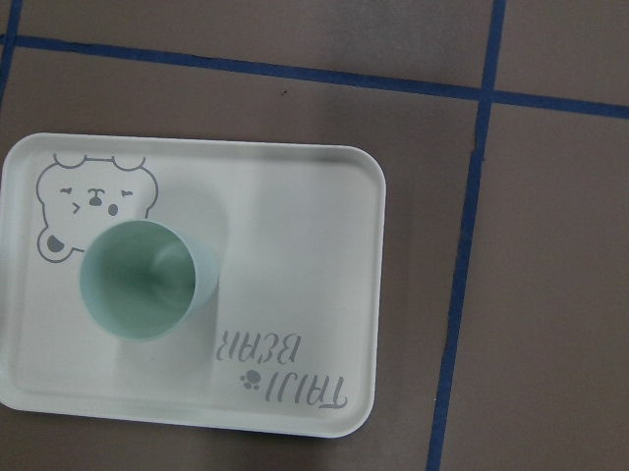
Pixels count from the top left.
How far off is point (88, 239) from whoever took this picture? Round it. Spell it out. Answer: thirty-seven centimetres
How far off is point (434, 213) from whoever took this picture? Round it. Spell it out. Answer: thirty-five centimetres
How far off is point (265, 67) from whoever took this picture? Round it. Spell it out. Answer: thirty-seven centimetres
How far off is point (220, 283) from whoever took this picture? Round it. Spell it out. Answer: thirty-six centimetres
